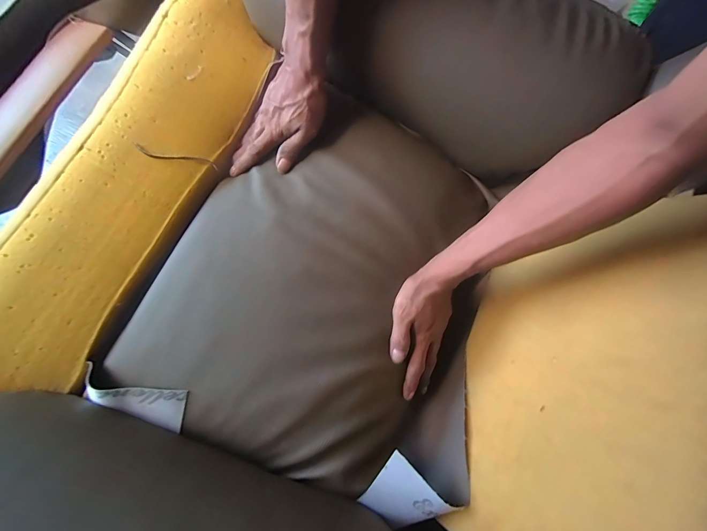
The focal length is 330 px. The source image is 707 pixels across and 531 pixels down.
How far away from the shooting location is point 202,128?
421mm

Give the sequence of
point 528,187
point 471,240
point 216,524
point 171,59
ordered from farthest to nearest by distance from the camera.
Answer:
point 171,59
point 471,240
point 528,187
point 216,524

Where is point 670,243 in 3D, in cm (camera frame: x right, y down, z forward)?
(35.3, -2.5, 36.3)

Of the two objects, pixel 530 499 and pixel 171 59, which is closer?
pixel 530 499

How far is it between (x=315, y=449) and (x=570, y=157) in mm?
406

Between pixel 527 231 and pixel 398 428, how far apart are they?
0.287 metres

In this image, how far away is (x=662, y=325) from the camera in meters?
0.333

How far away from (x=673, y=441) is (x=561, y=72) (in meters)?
0.378

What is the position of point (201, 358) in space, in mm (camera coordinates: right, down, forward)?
(-172, 105, 369)

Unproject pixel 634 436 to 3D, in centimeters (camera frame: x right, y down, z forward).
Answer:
(26.0, 15.8, 30.2)

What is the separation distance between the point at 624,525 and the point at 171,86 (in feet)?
2.175

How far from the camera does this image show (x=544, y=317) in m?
0.426

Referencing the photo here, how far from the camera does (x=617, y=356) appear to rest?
13.66 inches

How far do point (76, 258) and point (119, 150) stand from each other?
135 millimetres

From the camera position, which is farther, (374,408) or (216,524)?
(374,408)

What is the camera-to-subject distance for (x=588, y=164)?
0.290 metres

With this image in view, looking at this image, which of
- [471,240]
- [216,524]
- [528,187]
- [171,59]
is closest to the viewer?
[216,524]

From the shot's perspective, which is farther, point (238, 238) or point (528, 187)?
point (238, 238)

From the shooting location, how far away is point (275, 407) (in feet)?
1.230

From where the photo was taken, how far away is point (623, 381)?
33.1cm

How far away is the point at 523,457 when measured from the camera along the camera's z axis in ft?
1.203

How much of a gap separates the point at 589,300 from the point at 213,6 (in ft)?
2.021

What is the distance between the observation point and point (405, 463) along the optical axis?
381mm
